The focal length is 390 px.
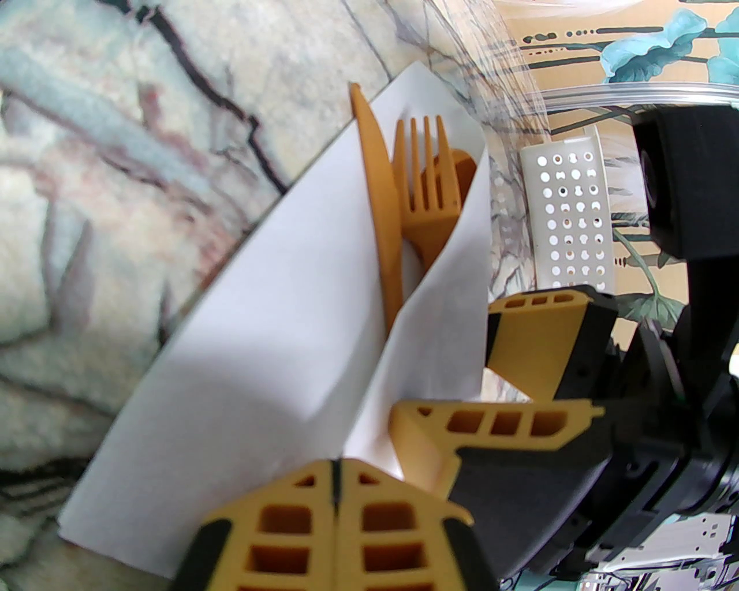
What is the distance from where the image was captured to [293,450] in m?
0.090

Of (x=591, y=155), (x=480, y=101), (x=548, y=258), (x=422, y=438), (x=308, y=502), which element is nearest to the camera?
(x=308, y=502)

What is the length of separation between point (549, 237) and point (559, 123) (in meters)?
0.530

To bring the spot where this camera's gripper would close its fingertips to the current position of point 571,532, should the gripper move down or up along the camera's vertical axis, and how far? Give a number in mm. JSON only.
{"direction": "down", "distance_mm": 24}

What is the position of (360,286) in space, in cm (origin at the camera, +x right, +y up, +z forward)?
(0.7, -0.1, 11.2)

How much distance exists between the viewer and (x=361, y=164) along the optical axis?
0.115 metres

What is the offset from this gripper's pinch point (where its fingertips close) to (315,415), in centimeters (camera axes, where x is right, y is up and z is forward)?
(0.0, 1.2, 0.4)

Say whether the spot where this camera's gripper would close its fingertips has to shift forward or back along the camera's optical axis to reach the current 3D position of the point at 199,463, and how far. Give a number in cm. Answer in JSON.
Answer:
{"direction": "back", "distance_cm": 2.2}

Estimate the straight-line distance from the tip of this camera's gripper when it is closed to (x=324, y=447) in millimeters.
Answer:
7

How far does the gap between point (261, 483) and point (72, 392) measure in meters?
0.049

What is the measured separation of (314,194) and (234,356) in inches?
1.84

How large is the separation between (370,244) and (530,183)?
27.0 cm

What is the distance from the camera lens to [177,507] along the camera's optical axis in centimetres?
6.4

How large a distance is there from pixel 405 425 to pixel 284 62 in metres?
0.107

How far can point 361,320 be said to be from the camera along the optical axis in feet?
0.367

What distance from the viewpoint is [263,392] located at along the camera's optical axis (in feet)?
0.276

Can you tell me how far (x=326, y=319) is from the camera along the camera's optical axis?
0.331 ft

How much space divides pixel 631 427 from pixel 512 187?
0.814 feet

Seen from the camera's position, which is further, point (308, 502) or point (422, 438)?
point (422, 438)

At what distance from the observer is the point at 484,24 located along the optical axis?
11.45 inches

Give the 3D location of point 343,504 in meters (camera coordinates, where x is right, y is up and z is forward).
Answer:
(0.002, -0.044, 0.067)

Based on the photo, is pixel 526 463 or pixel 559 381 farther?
pixel 559 381

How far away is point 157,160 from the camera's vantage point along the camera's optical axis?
0.066 metres

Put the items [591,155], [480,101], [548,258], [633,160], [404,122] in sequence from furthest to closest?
[633,160] → [548,258] → [591,155] → [480,101] → [404,122]

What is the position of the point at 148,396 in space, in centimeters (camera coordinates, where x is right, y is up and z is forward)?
(-3.5, -2.1, 6.3)

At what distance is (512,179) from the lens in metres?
0.283

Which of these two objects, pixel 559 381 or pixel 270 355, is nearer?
pixel 270 355
